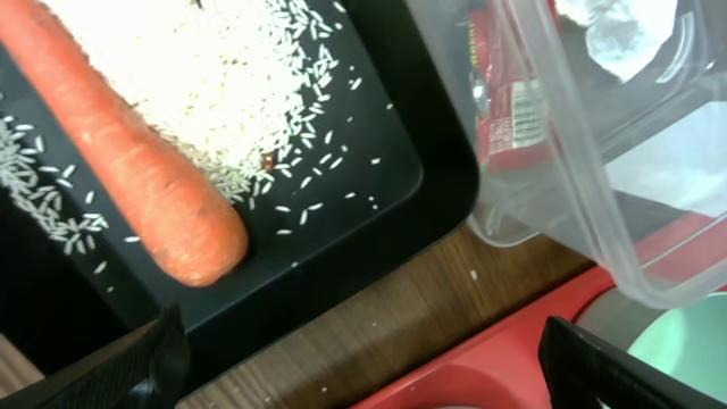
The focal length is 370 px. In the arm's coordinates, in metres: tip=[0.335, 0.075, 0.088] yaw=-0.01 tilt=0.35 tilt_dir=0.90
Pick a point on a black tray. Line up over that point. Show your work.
Black tray: at (375, 170)
Going straight down, the gripper lands at: (320, 238)
Offset right in the picture ≈ 0.028 m
Offset up in the picture ≈ 0.034 m
Picture right, in the arm's axes = (cos(yaw), sin(yaw)) = (cos(-0.01), sin(-0.01)) = (1.000, -0.010)
Picture up, in the arm's axes = (-sin(yaw), cos(yaw)) = (0.010, 1.000)
Move = offset right × picture right + offset up × picture up = 0.028 × (1.000, -0.010) + 0.034 × (0.010, 1.000) = (0.028, 0.034) m
New position = tip + move = (0.335, 0.075) + (0.028, 0.034) = (0.363, 0.109) m
Length of the move = √(0.028² + 0.034²) = 0.044 m
Lined up before the move (within 0.02 m)? 0.044 ≥ 0.02, so no
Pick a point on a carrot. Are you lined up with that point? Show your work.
Carrot: at (125, 159)
Going straight down, the gripper lands at: (320, 238)
Offset right in the picture ≈ -0.075 m
Offset up in the picture ≈ 0.042 m
Picture right, in the arm's axes = (cos(yaw), sin(yaw)) = (cos(-0.01), sin(-0.01)) = (1.000, -0.010)
Picture up, in the arm's axes = (-sin(yaw), cos(yaw)) = (0.010, 1.000)
Move = offset right × picture right + offset up × picture up = -0.075 × (1.000, -0.010) + 0.042 × (0.010, 1.000) = (-0.075, 0.043) m
New position = tip + move = (0.335, 0.075) + (-0.075, 0.043) = (0.260, 0.118) m
Length of the move = √((-0.075)² + 0.043²) = 0.086 m
Lined up (within 0.02 m)? 0.086 ≥ 0.02, so no
